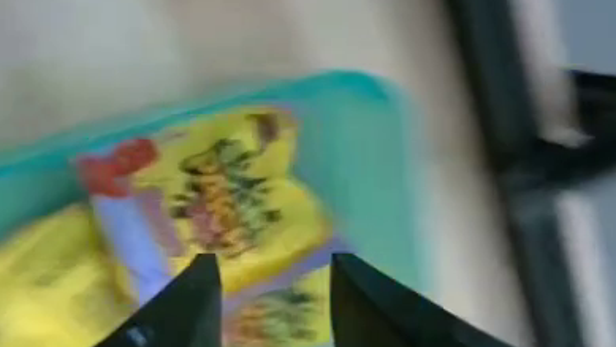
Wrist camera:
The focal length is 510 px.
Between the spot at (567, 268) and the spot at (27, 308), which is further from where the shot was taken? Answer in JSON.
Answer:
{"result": "spot at (567, 268)"}
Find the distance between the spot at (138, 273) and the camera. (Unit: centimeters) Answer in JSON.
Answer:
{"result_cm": 16.3}
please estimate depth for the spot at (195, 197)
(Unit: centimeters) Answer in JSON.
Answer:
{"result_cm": 16.2}
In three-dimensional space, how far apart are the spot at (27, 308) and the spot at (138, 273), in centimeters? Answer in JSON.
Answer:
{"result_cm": 4.2}
